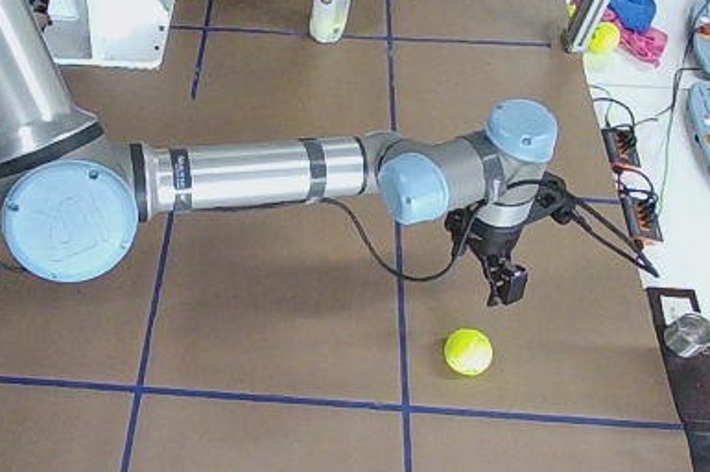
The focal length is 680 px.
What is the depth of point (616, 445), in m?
0.98
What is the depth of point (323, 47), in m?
1.45
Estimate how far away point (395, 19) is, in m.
1.50
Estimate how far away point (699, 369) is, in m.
1.08
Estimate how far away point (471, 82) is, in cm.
139.5
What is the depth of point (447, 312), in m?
1.10
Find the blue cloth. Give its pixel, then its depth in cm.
(633, 4), 167.1 cm
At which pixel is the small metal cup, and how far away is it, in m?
(688, 334), 1.087 m
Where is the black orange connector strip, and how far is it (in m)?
(640, 211), 1.287 m
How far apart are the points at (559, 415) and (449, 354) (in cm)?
17.9
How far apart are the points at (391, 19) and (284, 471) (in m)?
0.99
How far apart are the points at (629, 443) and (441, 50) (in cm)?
83.0
